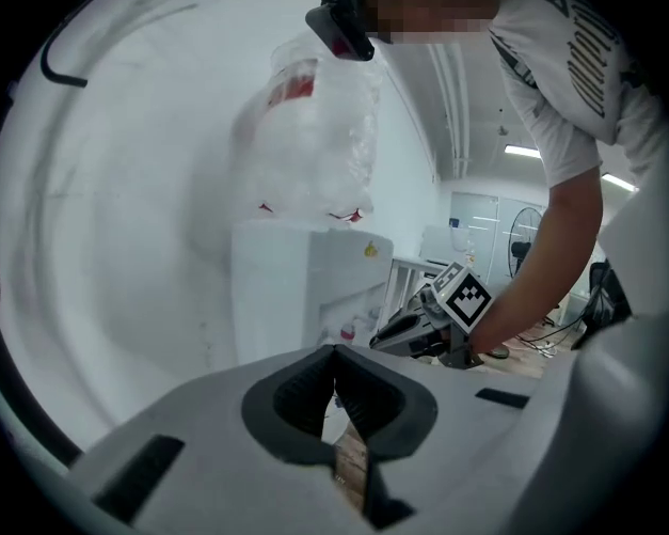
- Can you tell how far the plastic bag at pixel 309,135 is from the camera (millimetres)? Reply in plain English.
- The range from the camera to the plastic bag at pixel 309,135 is 230 mm.
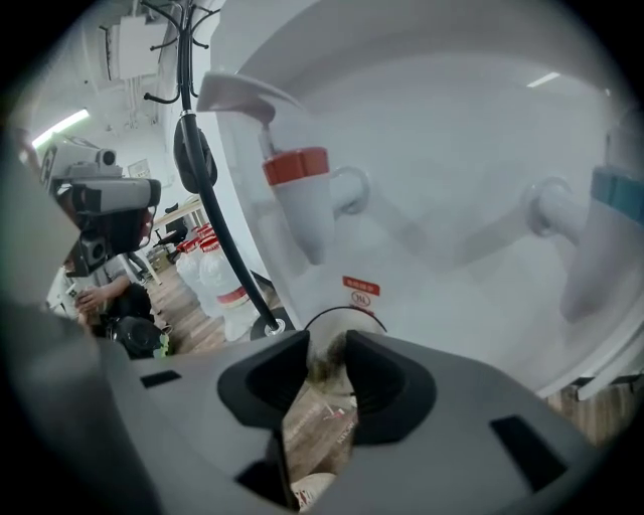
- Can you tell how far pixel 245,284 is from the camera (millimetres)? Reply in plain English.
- The range from the camera to pixel 245,284 is 545 mm.
